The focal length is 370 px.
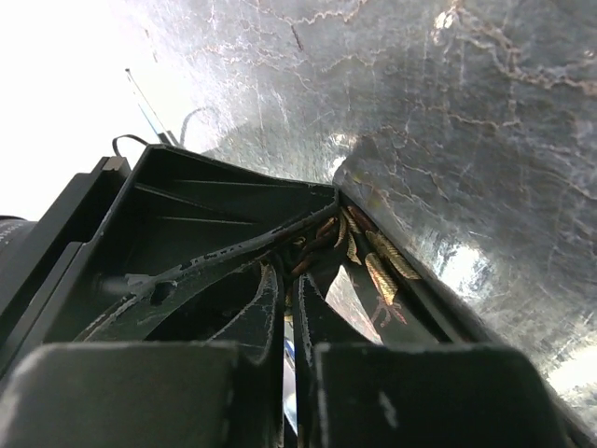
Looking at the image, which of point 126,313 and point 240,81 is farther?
point 240,81

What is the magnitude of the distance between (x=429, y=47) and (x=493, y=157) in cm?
3.1

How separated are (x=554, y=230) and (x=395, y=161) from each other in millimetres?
50

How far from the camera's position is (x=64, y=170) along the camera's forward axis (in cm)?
74.9

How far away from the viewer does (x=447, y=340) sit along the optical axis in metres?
0.121

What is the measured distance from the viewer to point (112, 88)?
0.696 metres

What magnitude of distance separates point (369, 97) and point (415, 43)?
0.084 feet

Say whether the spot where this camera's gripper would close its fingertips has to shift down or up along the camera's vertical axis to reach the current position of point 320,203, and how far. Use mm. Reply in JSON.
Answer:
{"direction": "up", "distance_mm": 29}

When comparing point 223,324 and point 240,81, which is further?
point 240,81

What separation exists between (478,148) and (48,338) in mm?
119

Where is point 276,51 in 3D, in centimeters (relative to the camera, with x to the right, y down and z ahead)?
(-0.9, -7.3, 15.4)

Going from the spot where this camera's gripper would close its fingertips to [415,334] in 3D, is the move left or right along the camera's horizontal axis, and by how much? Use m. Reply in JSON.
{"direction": "right", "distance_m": 0.045}

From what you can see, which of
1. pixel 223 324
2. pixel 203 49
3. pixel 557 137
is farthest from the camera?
pixel 203 49

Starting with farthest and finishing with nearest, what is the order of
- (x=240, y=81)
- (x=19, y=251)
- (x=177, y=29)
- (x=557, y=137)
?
(x=177, y=29) → (x=240, y=81) → (x=19, y=251) → (x=557, y=137)

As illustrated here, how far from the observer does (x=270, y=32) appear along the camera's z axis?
0.499ft

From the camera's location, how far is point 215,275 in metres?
0.128

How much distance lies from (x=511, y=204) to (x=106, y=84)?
774 millimetres

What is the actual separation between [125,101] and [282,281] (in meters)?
0.734

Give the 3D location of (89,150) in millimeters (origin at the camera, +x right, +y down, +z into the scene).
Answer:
(-432, -154, 752)

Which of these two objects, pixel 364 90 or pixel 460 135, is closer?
pixel 460 135

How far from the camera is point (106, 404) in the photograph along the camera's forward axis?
0.031 metres

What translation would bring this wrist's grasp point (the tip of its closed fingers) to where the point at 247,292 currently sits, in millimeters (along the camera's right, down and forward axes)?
(-19, 8, 6)

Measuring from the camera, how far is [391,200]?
0.423 ft

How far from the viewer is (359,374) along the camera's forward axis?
0.033 metres

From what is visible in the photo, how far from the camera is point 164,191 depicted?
0.139m

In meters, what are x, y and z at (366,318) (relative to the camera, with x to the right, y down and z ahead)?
(0.037, 0.050, 0.192)

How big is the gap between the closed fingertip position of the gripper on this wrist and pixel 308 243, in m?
0.015
